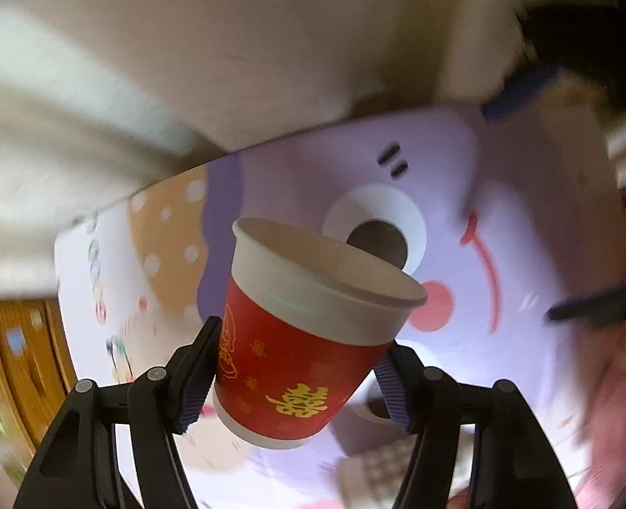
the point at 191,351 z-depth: 8.8 centimetres
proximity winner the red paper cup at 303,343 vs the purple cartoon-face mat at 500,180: The red paper cup
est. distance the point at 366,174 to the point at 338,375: 13.7 centimetres
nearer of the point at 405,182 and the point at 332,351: The point at 332,351
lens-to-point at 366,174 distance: 17.5 centimetres
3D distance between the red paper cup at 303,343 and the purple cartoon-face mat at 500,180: 18.8 centimetres
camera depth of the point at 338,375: 7.7 centimetres
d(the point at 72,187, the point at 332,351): 31.4 centimetres
